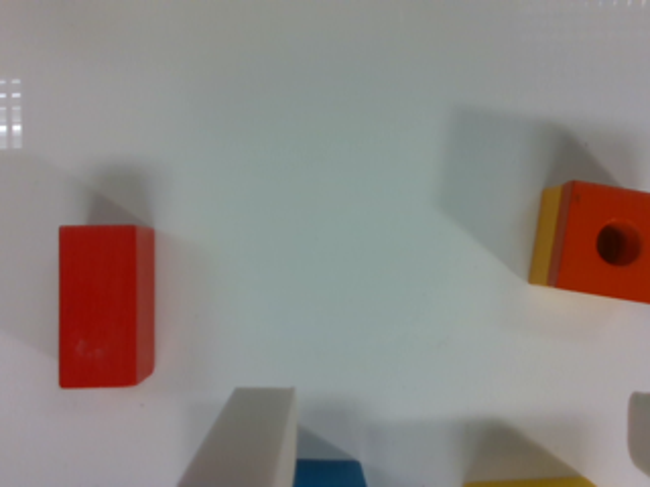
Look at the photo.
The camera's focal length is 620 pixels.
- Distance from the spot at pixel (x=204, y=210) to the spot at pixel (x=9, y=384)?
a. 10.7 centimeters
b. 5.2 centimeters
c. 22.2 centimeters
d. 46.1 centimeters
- a
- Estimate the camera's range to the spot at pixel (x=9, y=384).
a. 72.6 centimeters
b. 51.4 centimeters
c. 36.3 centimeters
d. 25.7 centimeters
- d
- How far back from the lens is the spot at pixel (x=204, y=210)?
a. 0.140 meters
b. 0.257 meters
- b
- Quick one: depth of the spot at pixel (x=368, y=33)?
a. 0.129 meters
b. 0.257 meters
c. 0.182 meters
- b
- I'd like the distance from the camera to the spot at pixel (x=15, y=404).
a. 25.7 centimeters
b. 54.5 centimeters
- a
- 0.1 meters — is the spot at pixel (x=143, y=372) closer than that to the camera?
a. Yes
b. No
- b
